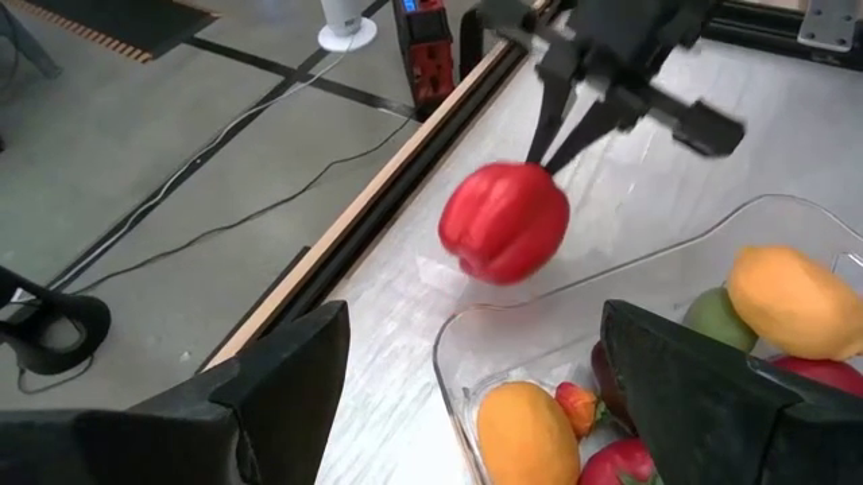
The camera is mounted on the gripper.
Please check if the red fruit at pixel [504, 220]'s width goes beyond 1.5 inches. yes
